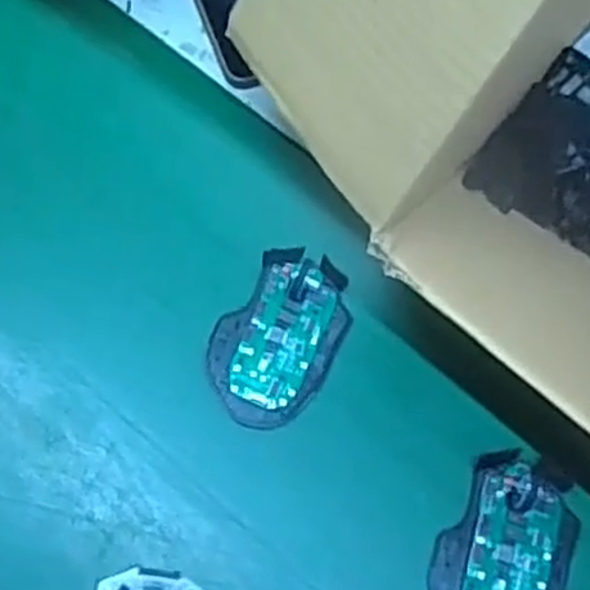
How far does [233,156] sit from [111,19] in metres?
0.145

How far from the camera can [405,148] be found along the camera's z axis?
16.90 inches

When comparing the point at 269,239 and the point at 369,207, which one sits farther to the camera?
the point at 269,239

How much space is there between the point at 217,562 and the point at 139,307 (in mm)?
171

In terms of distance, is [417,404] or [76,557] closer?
[76,557]

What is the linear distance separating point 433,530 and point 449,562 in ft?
0.066

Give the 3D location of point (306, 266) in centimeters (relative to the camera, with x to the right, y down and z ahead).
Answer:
(0.7, -1.8, 55.8)

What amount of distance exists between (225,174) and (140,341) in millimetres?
132

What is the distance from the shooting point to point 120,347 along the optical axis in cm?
55.0

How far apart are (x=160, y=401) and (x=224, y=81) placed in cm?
23.7

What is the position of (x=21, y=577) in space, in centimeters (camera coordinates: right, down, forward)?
(-16.1, 16.7, 48.9)

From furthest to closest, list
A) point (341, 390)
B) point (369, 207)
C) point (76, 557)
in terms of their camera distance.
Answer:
point (341, 390)
point (76, 557)
point (369, 207)

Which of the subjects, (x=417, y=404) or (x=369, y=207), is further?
(x=417, y=404)

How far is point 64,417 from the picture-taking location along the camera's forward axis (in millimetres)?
526

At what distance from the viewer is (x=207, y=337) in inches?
21.62

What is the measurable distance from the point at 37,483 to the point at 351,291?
9.16 inches

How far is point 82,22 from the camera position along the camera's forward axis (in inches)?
24.88

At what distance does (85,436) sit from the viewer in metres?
0.522

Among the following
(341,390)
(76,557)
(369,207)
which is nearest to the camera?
(369,207)

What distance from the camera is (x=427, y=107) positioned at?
16.46 inches

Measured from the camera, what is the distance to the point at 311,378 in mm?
544

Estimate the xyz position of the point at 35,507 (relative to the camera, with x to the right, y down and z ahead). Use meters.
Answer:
(-0.157, 0.128, 0.504)

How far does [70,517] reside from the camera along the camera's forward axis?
1.651 ft
